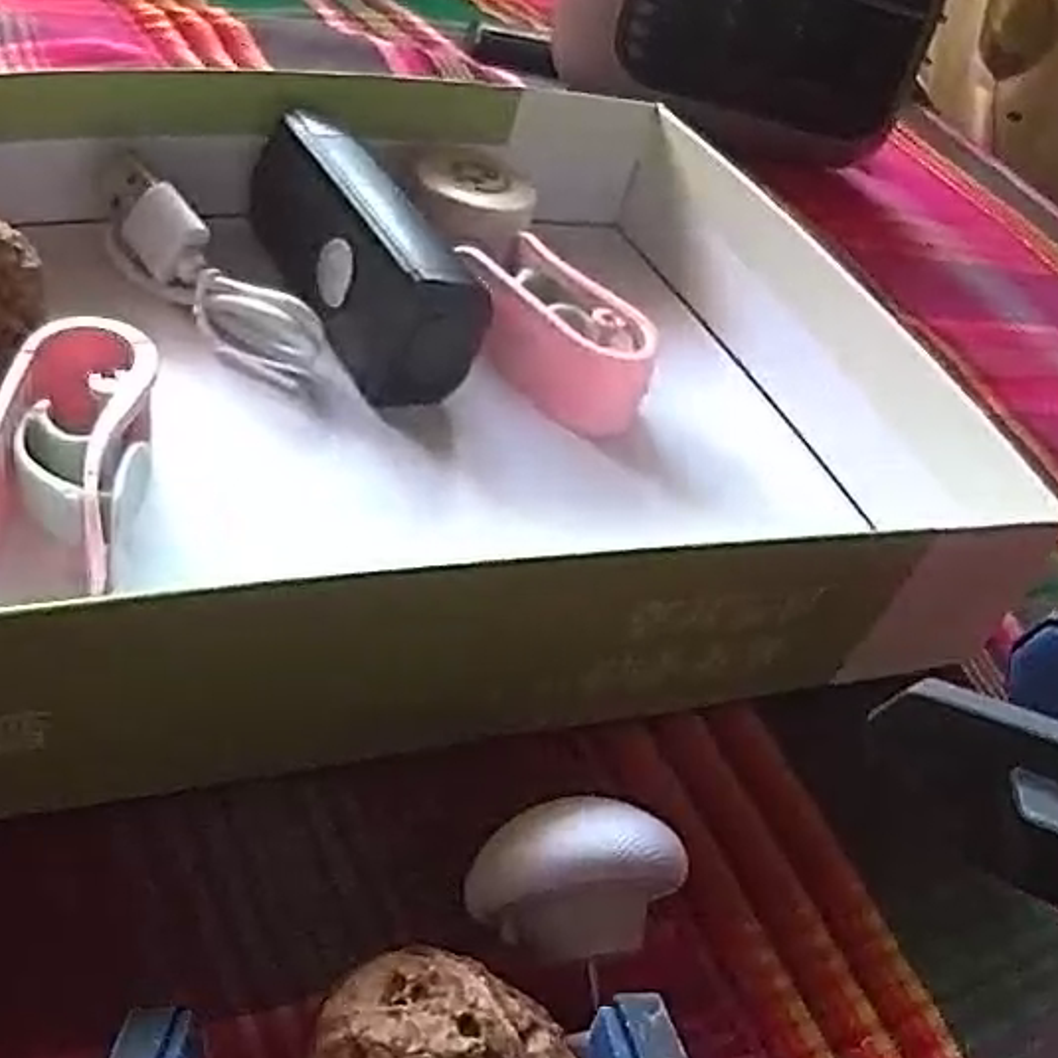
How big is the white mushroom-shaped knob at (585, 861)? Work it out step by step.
Actual size ~ 2.1 cm
Opposite edges: (521, 953), (627, 802)
Size in pixels = sqrt((627 - 521)**2 + (953 - 802)**2) = 184 px
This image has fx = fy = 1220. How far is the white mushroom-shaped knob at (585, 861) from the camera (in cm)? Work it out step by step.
Depth = focal length * actual size / size in pixels = 1220 * 2.1 / 184 = 13.9 cm
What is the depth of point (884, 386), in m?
0.208
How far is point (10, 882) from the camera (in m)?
0.138
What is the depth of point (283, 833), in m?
0.150
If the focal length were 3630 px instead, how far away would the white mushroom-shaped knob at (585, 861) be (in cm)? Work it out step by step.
Depth = focal length * actual size / size in pixels = 3630 * 2.1 / 184 = 41.4 cm
